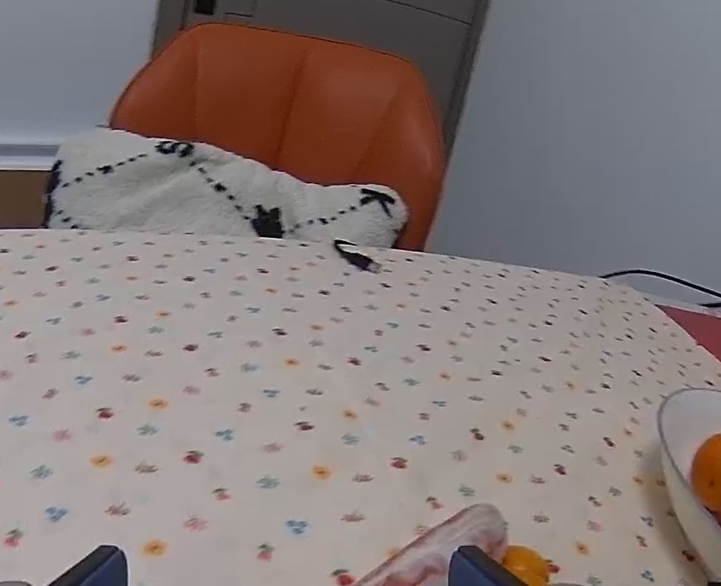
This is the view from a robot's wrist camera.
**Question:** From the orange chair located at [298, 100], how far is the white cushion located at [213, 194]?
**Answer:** 232 mm

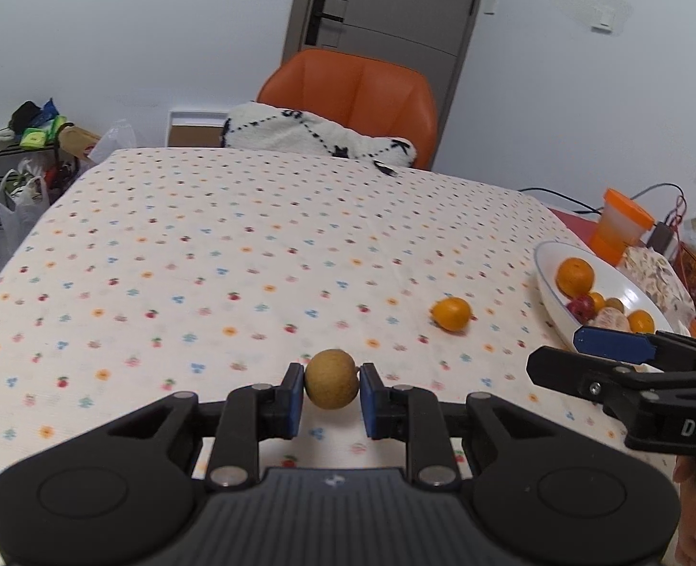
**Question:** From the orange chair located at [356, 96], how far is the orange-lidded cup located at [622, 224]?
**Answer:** 735 mm

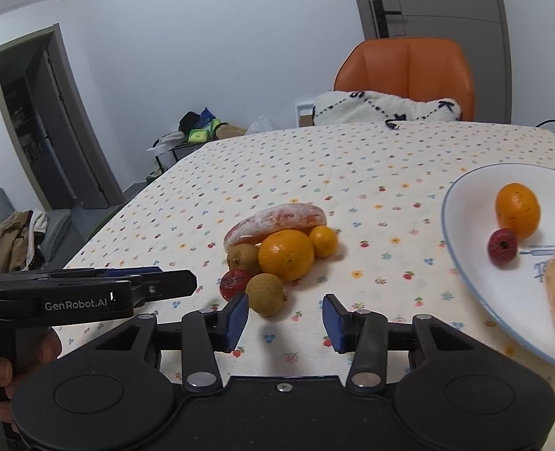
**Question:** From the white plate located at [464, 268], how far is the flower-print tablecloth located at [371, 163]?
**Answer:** 223 mm

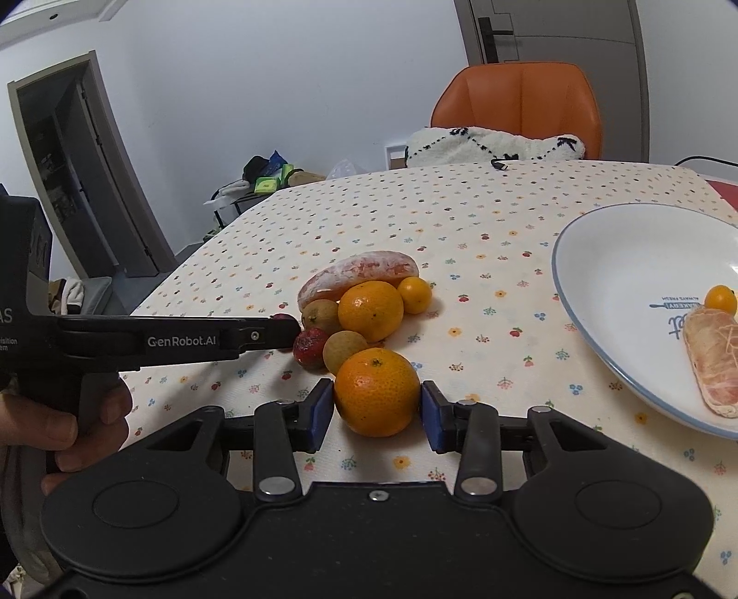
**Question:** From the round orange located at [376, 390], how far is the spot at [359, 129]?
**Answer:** 1789 mm

